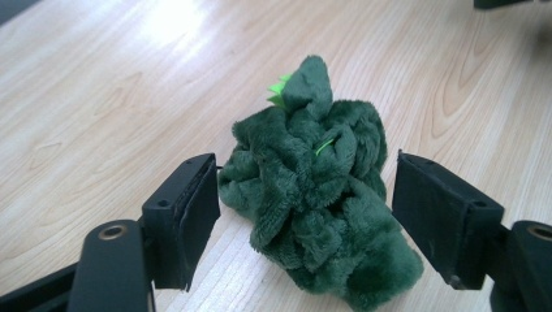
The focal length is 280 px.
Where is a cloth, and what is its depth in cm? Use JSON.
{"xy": [313, 189], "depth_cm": 14.6}
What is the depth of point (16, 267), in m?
0.21
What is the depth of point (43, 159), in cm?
24.6
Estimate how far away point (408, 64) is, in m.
0.28
